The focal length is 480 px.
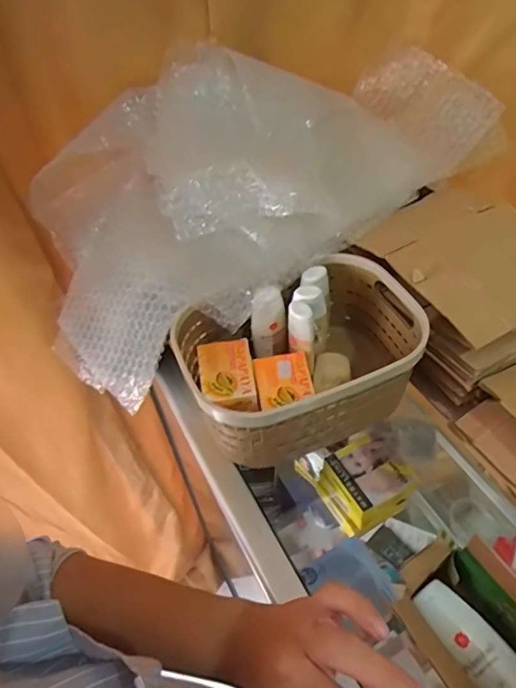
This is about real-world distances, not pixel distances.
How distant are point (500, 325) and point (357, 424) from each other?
0.15 metres

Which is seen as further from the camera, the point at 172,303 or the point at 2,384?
the point at 2,384

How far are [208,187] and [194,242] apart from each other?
0.179 feet

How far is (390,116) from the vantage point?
60.0 cm

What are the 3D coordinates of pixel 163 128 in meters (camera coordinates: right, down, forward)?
(-0.101, -0.231, 0.541)

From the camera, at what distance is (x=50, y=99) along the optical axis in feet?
1.70

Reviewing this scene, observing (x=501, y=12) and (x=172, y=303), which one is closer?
(x=172, y=303)

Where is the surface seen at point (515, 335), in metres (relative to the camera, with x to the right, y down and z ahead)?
(0.228, -0.007, 0.427)

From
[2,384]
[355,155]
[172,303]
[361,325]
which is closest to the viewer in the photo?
[172,303]

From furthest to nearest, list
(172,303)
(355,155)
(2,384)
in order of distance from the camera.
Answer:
(2,384), (355,155), (172,303)

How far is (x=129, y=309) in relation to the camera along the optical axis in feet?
1.61

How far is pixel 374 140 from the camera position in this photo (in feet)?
1.91

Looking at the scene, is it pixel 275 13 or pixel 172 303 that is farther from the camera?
pixel 275 13

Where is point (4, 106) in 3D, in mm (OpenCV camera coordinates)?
(-258, -241, 515)

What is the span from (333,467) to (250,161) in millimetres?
379

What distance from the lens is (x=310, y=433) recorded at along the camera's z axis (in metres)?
0.42

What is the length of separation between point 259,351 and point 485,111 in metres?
0.36

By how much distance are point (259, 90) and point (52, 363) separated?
42.5cm

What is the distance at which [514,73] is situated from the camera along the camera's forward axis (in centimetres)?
61.0

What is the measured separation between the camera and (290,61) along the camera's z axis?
23.63 inches

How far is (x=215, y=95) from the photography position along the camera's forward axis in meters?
0.55

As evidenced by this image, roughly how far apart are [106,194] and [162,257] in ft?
0.37

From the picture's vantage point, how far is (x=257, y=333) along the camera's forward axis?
0.50 meters
